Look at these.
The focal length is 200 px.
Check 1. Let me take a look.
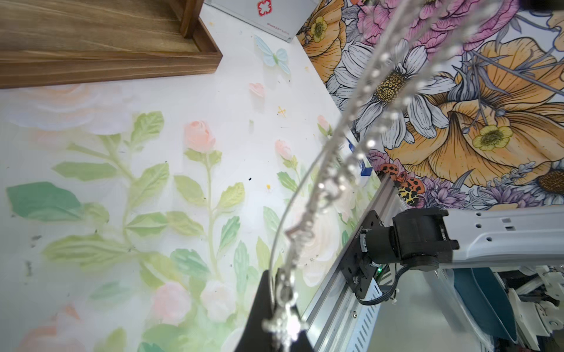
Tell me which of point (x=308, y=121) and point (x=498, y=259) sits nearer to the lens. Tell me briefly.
Point (x=498, y=259) sits closer.

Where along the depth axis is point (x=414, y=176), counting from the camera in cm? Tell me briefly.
Looks like 60.5 cm.

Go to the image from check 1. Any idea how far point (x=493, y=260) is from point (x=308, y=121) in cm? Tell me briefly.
Around 38.2 cm.

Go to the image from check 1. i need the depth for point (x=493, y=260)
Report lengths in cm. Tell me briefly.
28.5 cm from the camera.

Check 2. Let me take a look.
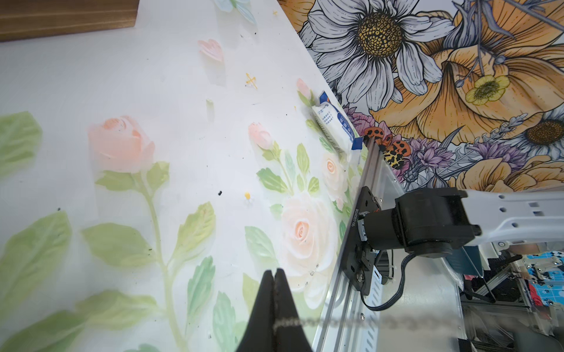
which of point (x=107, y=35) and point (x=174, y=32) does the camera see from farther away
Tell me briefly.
Point (x=174, y=32).

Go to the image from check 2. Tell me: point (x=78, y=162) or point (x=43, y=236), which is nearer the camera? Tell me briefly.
It's point (x=43, y=236).

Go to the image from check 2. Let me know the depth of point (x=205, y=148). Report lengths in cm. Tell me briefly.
Somewhere near 22.1 cm.

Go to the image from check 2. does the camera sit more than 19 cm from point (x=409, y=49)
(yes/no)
yes

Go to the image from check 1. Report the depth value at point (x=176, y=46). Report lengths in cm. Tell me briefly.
I'd say 31.6 cm.

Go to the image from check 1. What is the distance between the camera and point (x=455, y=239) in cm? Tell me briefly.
29.6 cm, roughly.

